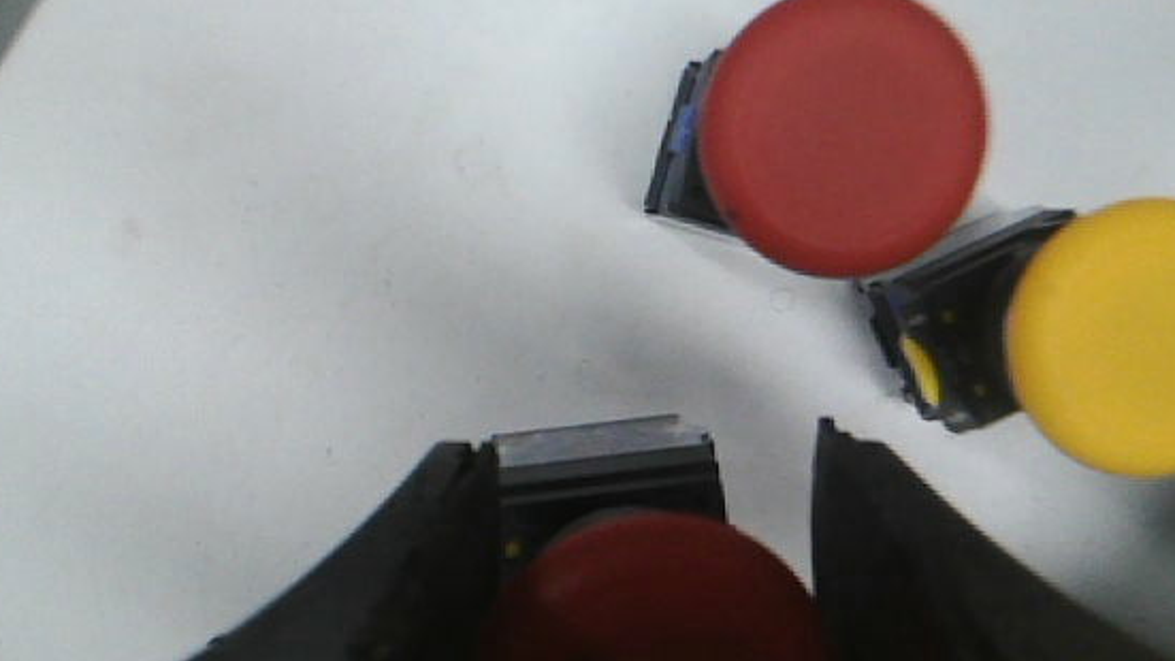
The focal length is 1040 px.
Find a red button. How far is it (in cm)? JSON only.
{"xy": [843, 133], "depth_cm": 13.5}
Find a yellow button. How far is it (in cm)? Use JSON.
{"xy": [1146, 318], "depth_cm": 14.0}
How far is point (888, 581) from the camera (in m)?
0.100
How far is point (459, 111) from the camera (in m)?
0.205
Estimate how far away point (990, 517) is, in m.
0.219
